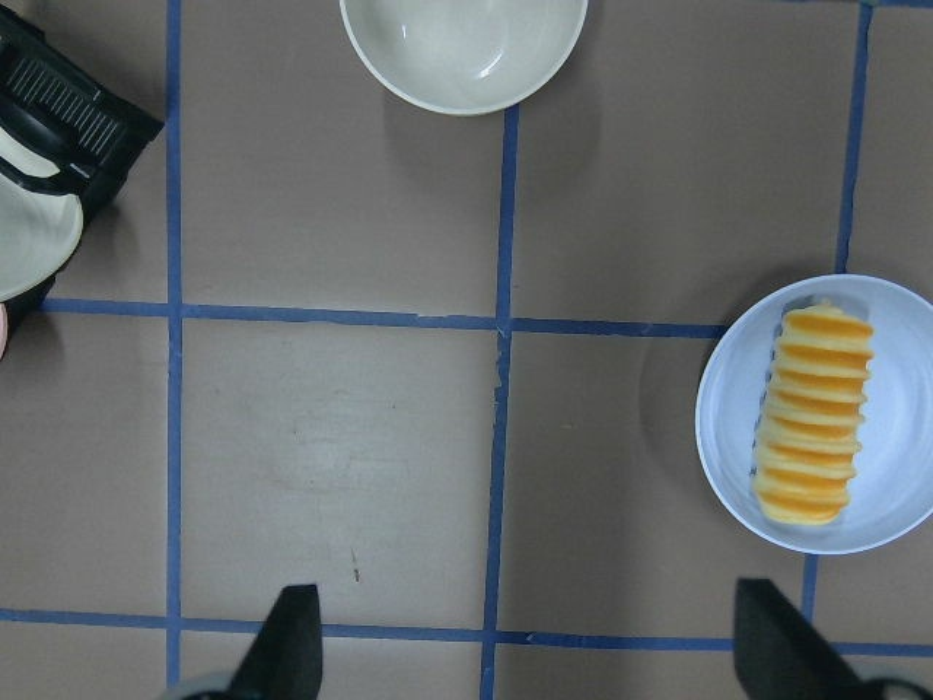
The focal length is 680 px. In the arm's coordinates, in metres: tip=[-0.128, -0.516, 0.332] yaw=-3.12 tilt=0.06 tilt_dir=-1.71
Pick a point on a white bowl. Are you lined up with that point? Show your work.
White bowl: at (455, 57)
Where the gripper would land: (487, 406)
Offset right in the picture ≈ -0.016 m
Offset up in the picture ≈ 0.244 m
Picture right, in the arm's axes = (cos(yaw), sin(yaw)) = (cos(-3.12), sin(-3.12)) = (-1.000, -0.022)
Picture up, in the arm's axes = (-sin(yaw), cos(yaw)) = (0.022, -1.000)
Move = offset right × picture right + offset up × picture up = -0.016 × (-1.000, -0.022) + 0.244 × (0.022, -1.000) = (0.021, -0.244) m
Goal = tip + move = (-0.128, -0.516) + (0.021, -0.244) = (-0.107, -0.760) m
Length of the move = √(0.021² + (-0.244)²) = 0.245 m
Lined up (within 0.02 m)? 0.245 ≥ 0.02, so no
